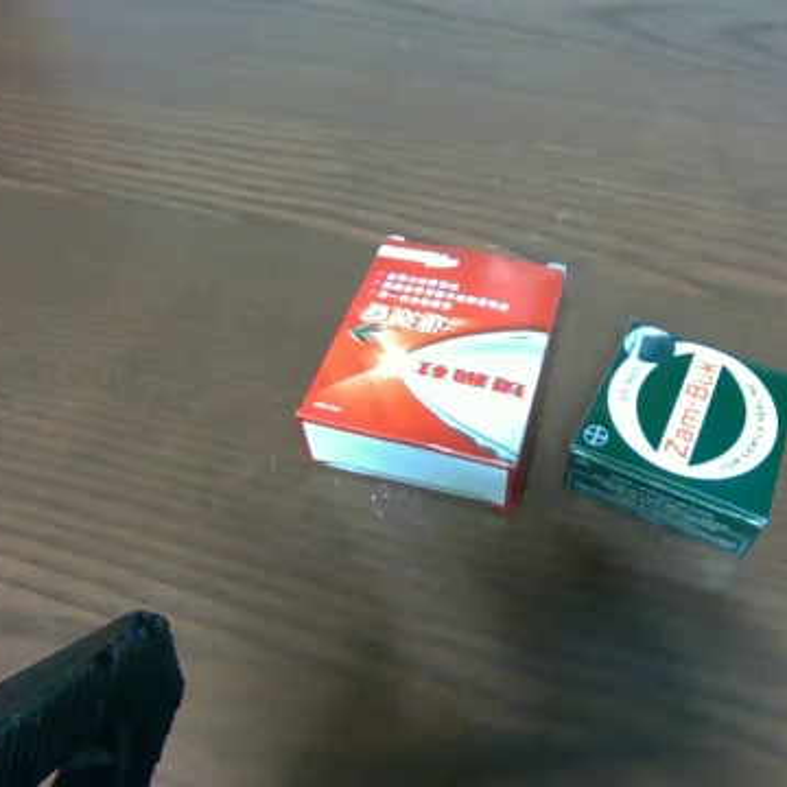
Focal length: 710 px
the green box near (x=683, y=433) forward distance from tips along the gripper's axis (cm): 12.7
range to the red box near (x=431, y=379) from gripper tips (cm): 14.2
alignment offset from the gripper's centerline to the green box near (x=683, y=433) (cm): right: 5.9, down: 3.8
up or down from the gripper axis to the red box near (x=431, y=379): down
